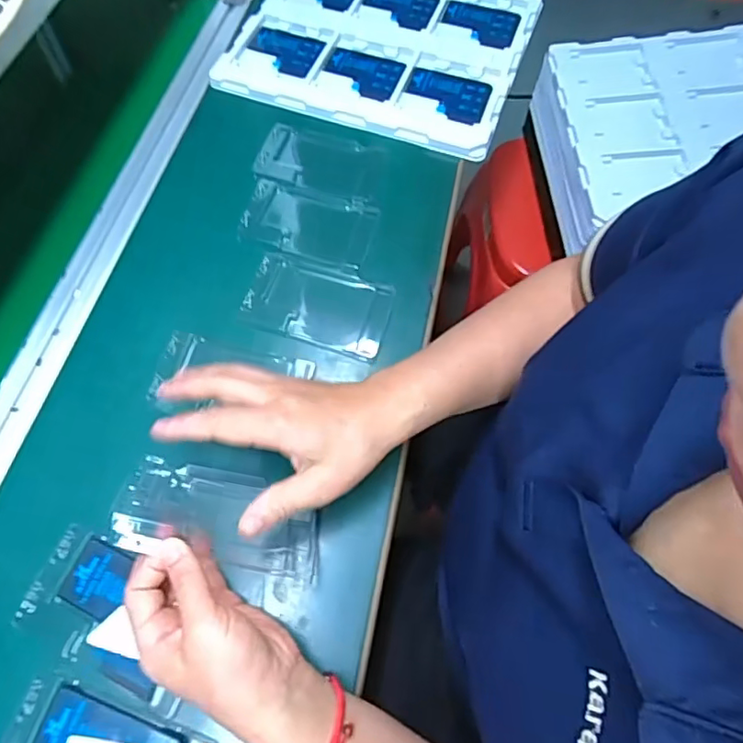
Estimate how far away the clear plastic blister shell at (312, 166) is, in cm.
58.3
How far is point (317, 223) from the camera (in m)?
0.54
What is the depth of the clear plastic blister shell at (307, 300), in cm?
49.9
